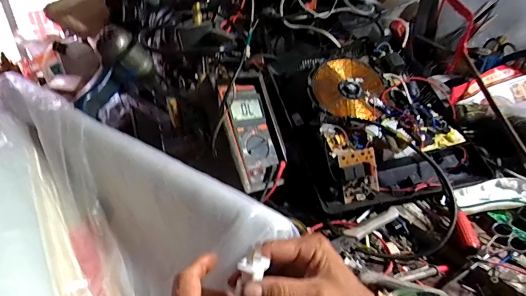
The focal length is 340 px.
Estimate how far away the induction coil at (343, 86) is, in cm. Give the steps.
Opposite edges: (311, 87), (384, 88)
Real size ≈ 13.8 cm
Size in pixels = √((384 − 311)² + (88 − 87)²) = 73 px
Depth = focal length × real size / size in pixels = 340 × 13.8 / 73 = 64.3 cm
